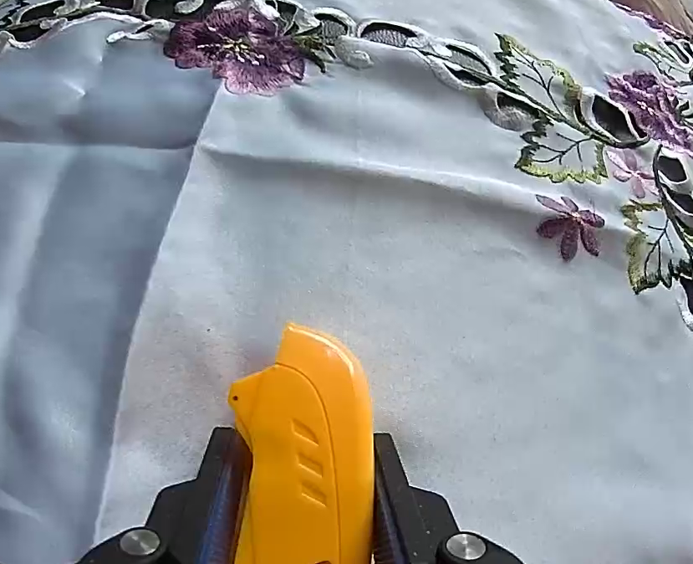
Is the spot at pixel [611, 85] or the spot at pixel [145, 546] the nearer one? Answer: The spot at pixel [145, 546].
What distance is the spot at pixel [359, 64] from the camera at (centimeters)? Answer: Around 18.9cm.
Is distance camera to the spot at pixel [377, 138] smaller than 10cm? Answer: No.
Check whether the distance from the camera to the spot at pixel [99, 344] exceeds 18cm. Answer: No.
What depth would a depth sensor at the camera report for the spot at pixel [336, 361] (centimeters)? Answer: Around 10.6cm.
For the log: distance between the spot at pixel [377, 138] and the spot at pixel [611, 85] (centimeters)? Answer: Around 14.5cm.
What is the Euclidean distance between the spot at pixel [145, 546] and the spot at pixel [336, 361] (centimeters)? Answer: Around 5.4cm.
